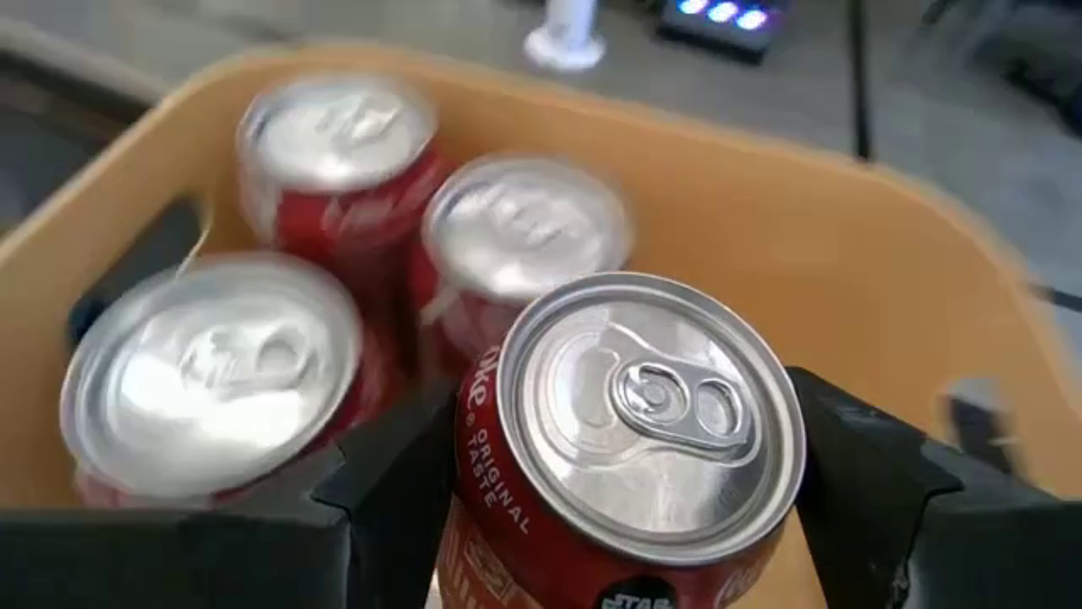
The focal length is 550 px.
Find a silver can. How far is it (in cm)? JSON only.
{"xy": [208, 383], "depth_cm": 10.5}
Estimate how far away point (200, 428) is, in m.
0.100
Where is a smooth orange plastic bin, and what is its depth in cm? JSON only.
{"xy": [873, 281], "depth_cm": 19.1}
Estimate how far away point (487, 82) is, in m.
0.194
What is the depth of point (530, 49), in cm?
208.7
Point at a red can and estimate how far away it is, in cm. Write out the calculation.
Position in the image: (629, 428)
Endpoints: (457, 440), (803, 440)
Size in the image = 803 - 457 = 346 px
Physical size ≈ 5.5 cm
Distance from the camera = focal length × physical size / size in the image = 550 × 5.5 / 346 = 8.7 cm
